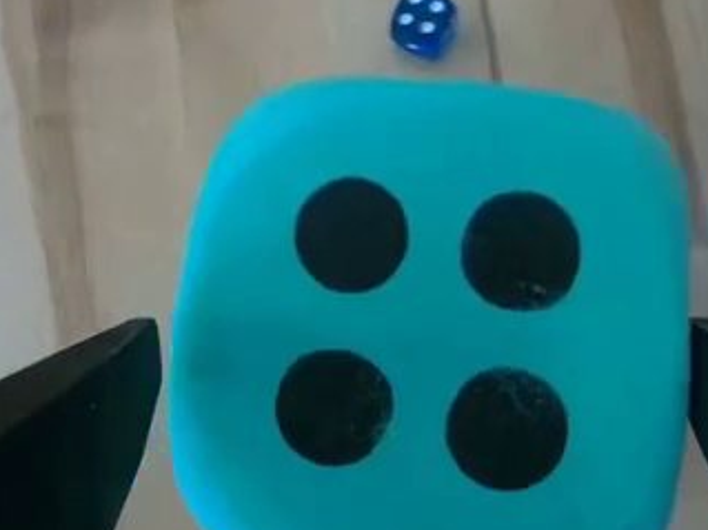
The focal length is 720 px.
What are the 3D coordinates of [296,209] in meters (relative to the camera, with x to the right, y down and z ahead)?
(-0.008, -0.008, 0.100)

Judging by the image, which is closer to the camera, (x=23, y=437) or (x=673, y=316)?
(x=23, y=437)

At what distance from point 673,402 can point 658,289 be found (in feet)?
0.050

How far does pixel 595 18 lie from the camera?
0.598 feet

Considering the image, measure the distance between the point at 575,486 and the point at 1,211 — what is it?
17.7 centimetres

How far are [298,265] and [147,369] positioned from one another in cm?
2.7

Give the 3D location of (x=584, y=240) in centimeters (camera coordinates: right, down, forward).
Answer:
(3.1, -0.3, 9.6)

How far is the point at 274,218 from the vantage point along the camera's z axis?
3.96 inches

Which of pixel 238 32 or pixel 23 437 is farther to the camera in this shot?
pixel 238 32

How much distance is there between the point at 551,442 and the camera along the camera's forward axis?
9.5cm

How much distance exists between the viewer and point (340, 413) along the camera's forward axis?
0.098 metres

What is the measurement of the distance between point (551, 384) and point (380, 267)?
27 millimetres

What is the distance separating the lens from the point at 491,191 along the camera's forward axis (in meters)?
0.097

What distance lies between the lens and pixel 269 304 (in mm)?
100

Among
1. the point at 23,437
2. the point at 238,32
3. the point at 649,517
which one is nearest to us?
the point at 23,437

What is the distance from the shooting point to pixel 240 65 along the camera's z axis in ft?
0.645

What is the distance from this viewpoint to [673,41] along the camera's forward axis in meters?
0.179

